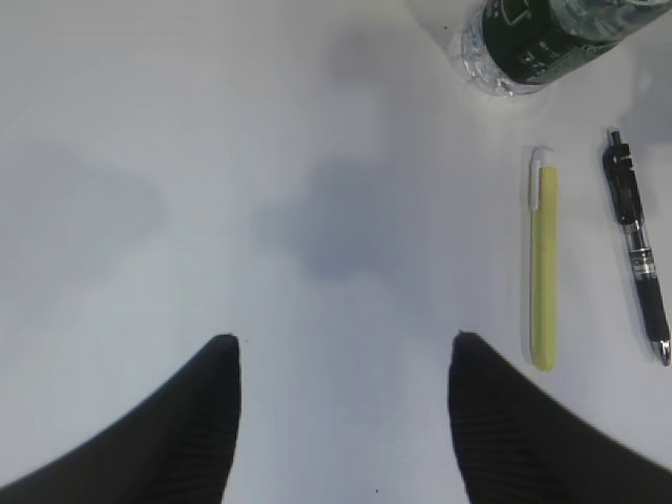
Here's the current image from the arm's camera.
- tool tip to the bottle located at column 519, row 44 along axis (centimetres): 17.9
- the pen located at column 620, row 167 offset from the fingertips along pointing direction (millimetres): 216
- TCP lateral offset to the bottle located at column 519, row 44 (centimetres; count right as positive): 8.9
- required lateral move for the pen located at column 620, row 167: right
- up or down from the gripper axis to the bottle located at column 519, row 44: up
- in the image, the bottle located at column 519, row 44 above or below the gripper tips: above
